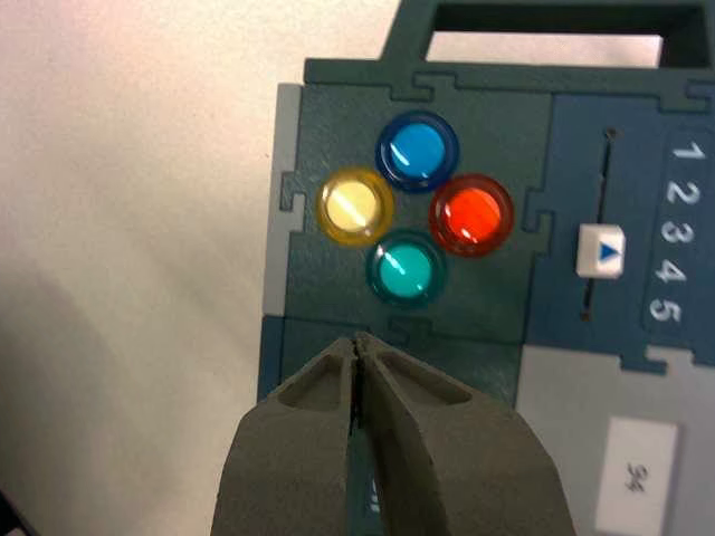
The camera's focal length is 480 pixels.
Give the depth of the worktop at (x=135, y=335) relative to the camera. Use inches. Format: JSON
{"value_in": 12.1}
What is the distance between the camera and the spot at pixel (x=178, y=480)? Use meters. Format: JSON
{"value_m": 0.314}
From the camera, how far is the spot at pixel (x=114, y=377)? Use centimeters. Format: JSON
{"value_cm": 31.3}
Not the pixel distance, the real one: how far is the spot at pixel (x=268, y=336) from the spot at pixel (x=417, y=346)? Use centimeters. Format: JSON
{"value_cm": 6.5}
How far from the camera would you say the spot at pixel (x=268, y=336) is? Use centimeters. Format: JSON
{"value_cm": 20.8}
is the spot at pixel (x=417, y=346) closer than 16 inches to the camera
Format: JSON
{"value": true}
